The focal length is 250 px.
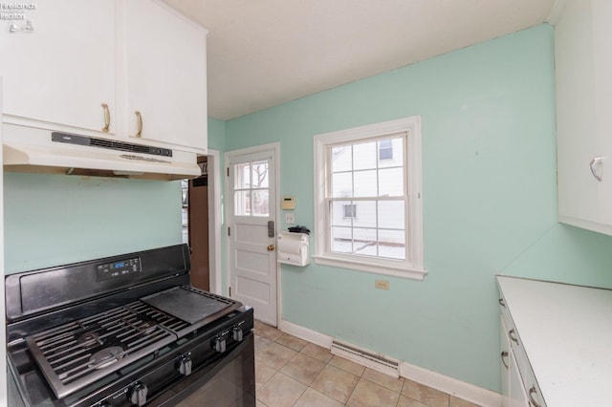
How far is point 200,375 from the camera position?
3.31 ft

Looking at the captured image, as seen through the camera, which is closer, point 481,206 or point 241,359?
point 241,359

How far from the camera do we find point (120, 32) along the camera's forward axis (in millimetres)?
1146

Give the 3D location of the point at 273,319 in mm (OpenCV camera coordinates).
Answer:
(-379, 1333, 2871)

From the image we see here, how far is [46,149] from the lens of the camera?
2.94 feet

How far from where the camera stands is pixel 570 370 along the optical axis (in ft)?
2.79

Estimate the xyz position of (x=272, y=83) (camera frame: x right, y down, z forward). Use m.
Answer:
(-0.31, -1.09, 2.27)

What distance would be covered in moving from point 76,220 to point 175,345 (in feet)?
2.80

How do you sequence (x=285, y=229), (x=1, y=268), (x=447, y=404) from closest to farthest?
(x=1, y=268), (x=447, y=404), (x=285, y=229)

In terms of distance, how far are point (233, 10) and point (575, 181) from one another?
203 cm

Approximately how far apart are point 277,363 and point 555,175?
2496 mm

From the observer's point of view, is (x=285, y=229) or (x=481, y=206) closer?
(x=481, y=206)

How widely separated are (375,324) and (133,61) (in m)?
2.45

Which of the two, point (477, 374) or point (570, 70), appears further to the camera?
point (477, 374)

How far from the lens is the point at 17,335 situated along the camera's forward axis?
1007 mm

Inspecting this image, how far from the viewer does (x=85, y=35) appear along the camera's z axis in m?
1.04

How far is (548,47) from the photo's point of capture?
154 centimetres

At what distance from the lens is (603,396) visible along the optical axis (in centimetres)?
75

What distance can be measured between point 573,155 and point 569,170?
0.10 meters

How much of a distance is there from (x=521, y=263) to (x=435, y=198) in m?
0.66

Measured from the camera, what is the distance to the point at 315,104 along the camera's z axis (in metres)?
2.51

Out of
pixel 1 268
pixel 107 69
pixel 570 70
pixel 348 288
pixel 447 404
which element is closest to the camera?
pixel 1 268

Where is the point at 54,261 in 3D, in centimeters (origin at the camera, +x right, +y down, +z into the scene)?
(-120, 28, 119)
